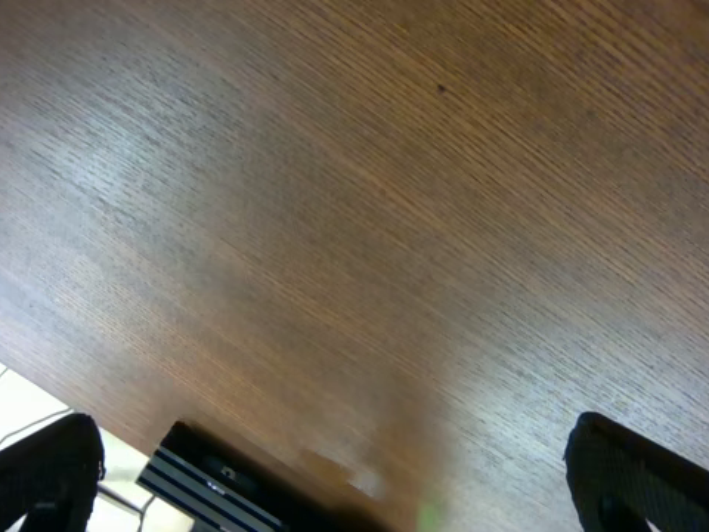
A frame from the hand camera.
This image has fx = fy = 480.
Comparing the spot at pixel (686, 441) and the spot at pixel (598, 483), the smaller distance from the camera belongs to the spot at pixel (598, 483).
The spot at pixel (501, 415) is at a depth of 243 millimetres.
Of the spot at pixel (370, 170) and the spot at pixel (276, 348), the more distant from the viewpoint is the spot at pixel (276, 348).
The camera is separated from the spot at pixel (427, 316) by 224 millimetres.
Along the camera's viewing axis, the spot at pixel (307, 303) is 238 millimetres out.
